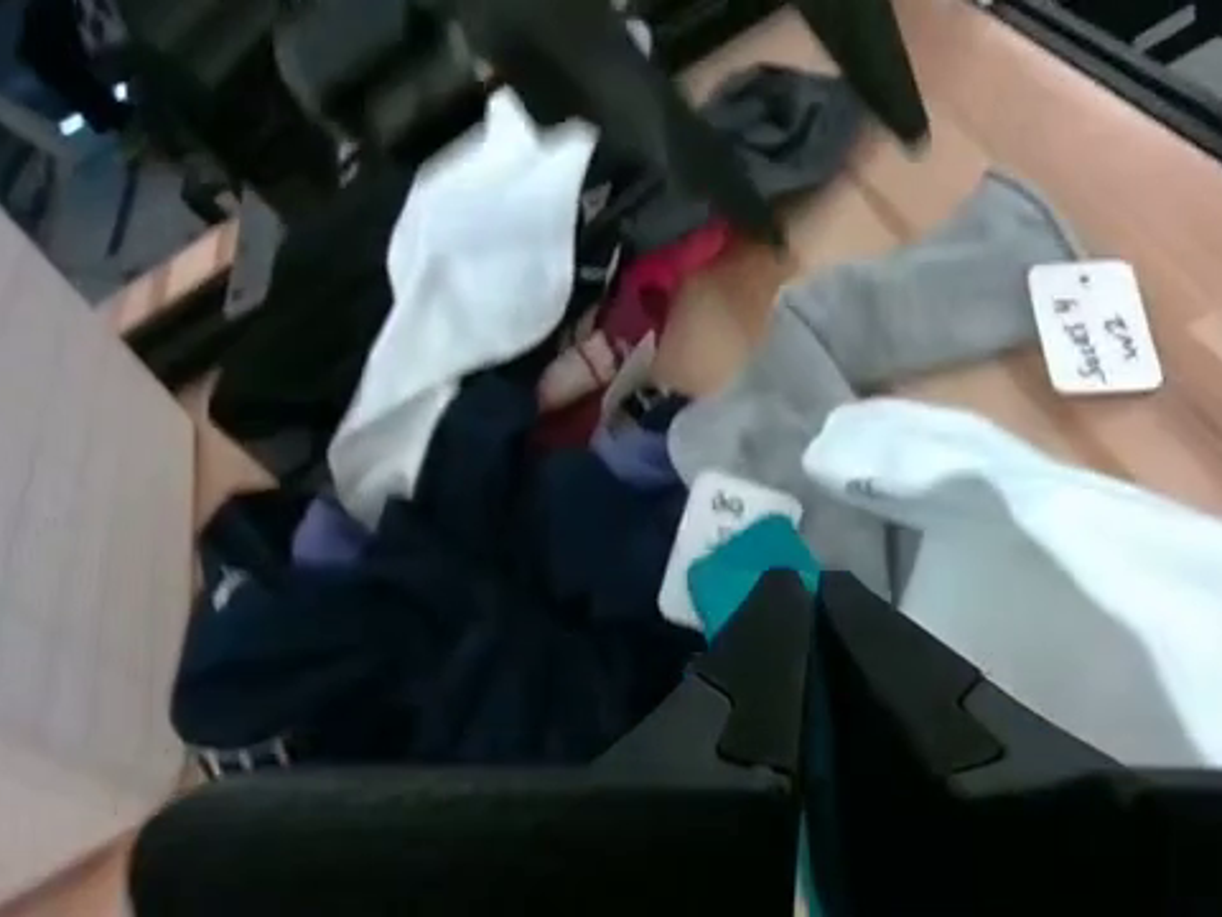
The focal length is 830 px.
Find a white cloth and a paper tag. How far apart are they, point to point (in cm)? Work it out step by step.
White cloth: pixel (482, 243), depth ≈ 30.1 cm
Paper tag: pixel (1080, 291), depth ≈ 27.0 cm
Gap in the image plane ≈ 20.8 cm
Depth gap = 30.1 - 27.0 = 3.1 cm
Straight-line distance = √(gap in the image plane² + depth gap²) = √(20.8² + 3.1²) = 21.0 cm
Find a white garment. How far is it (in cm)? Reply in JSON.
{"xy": [1205, 653], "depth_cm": 17.3}
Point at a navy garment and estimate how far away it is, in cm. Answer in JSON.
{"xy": [482, 650], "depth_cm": 23.2}
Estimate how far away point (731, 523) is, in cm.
24.9
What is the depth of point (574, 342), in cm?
32.4
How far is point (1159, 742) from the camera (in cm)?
17.4
